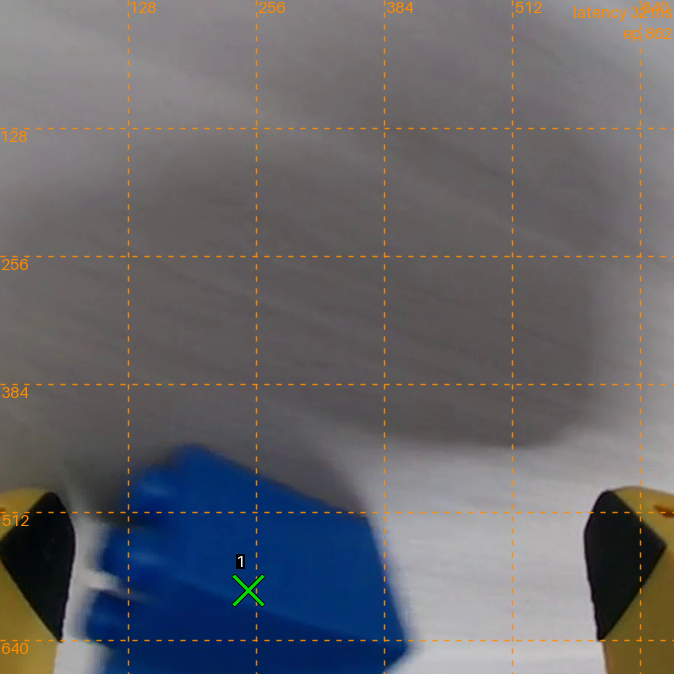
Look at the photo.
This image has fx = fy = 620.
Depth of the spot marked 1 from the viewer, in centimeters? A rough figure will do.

7

